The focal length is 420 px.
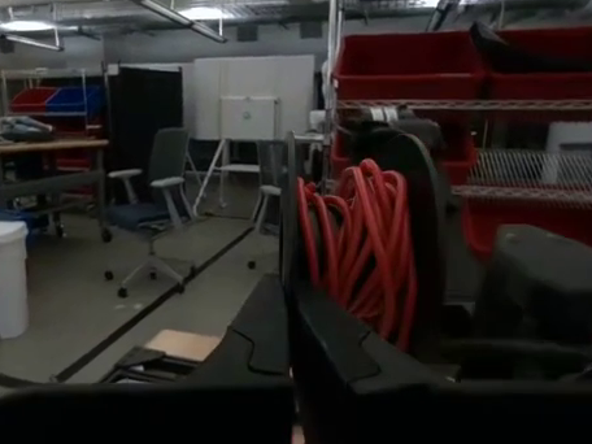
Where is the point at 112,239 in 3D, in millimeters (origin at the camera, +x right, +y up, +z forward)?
(-1805, -172, 3969)

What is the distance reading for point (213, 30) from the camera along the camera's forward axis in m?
5.249

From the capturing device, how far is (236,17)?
503.5 cm

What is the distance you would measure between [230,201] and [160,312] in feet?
8.732

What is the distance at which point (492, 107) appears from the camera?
166.1 cm

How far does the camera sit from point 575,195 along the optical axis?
71.35 inches

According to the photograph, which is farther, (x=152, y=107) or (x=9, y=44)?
(x=9, y=44)

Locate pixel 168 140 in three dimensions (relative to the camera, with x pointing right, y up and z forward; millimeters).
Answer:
(-953, 603, 3053)

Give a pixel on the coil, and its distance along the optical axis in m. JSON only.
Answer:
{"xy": [355, 242], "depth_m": 0.120}

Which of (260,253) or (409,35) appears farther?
(260,253)

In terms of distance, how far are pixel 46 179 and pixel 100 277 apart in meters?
0.923

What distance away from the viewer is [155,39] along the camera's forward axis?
17.468ft

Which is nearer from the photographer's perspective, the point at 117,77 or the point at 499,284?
the point at 499,284

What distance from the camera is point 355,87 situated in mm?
1696

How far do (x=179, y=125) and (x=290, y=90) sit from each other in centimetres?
133.4

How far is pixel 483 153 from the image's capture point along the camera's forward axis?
204.7cm

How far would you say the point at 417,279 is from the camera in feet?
0.399

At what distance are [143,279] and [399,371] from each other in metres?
3.267
